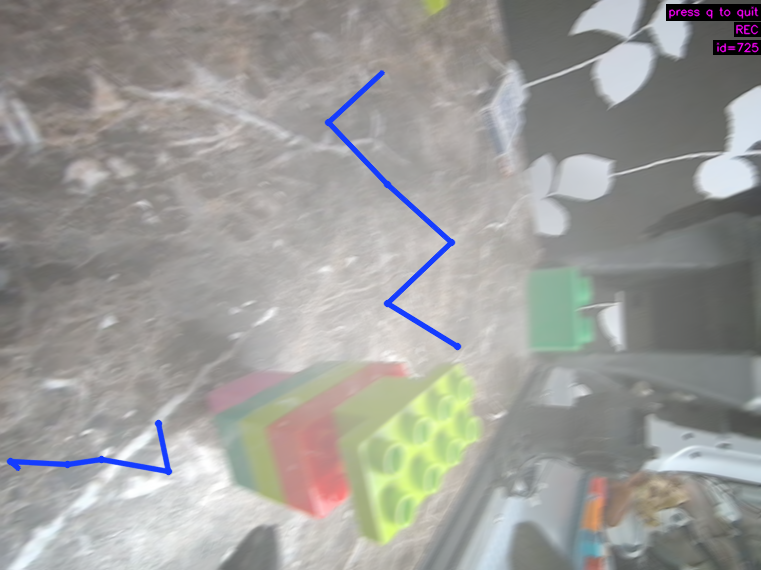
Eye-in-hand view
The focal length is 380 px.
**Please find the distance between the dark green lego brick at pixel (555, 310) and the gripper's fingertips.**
Approx. 10.5 cm

